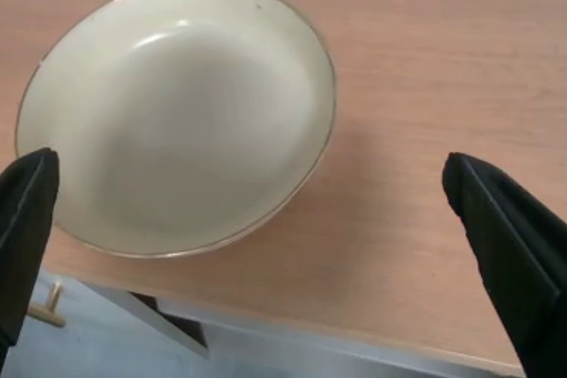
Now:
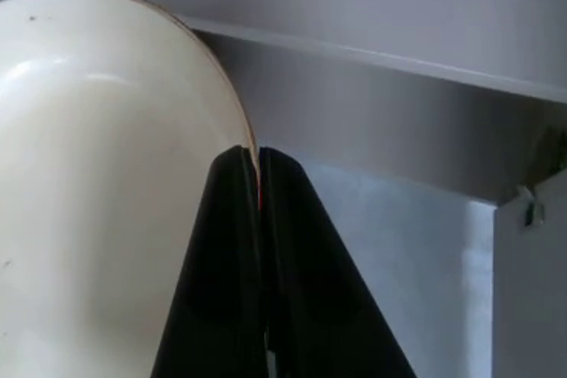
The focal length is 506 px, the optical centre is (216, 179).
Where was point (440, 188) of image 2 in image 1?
out of view
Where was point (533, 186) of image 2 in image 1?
out of view
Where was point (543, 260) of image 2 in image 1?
out of view
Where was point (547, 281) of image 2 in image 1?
out of view
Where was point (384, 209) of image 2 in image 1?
out of view
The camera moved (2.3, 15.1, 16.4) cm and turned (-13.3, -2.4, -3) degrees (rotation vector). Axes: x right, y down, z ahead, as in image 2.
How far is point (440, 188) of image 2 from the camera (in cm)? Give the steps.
In image 1: out of view, so can't triangulate
Depth by eye ≈ 62.9 cm
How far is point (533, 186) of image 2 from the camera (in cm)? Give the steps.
In image 1: out of view, so can't triangulate
Depth by eye ≈ 49.5 cm
